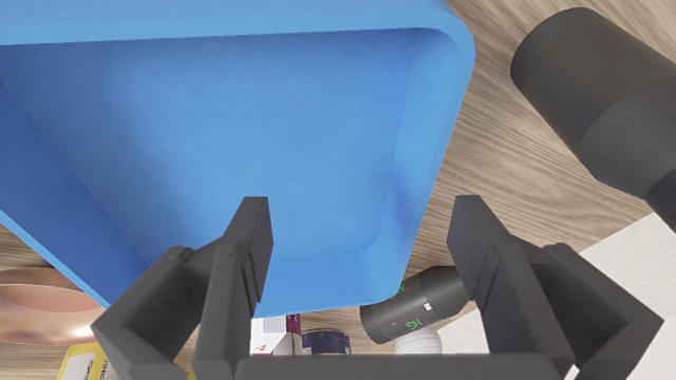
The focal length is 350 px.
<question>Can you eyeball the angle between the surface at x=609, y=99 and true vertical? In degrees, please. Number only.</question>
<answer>0</answer>
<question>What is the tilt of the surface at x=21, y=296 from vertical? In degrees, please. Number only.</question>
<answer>90</answer>
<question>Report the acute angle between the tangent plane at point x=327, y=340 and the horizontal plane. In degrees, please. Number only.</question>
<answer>90</answer>
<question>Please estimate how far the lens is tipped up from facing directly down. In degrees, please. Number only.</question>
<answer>49</answer>
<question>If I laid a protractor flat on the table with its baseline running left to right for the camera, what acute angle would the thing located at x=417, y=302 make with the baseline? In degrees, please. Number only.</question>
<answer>41</answer>
